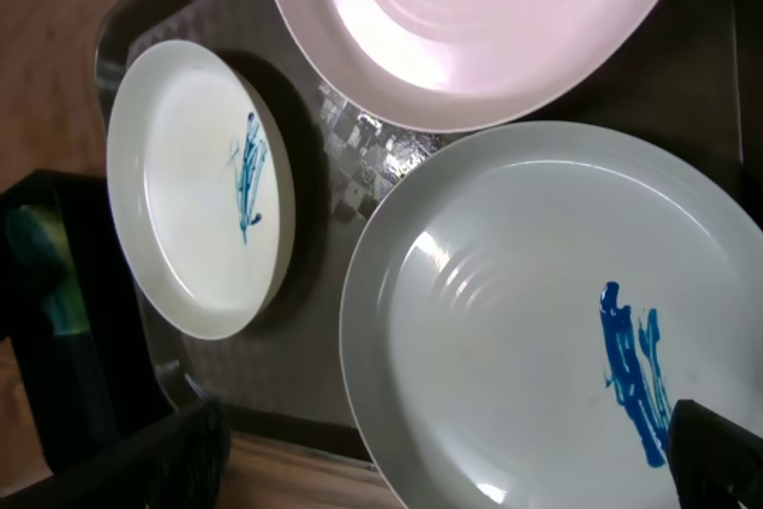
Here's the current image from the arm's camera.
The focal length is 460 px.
How much space is there between your fingertips and the scribble at (647, 409) in metres?

0.116

how far do I still have to push forward to be even with the plate at (570, 294)
Measure in metres.

0.091

gripper to the tray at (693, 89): go left or go right?

right

In the end effector's frame, what's the up/down move from the current aim to the tray in metres?

up 0.057

Please estimate how far the tray lies ahead of the gripper tips along its pointing axis. Measure in metres.

0.096

Is the robot's tool lined up with the plate at (570, 294), allowing 0.026 m of error? Reply YES or NO.

NO

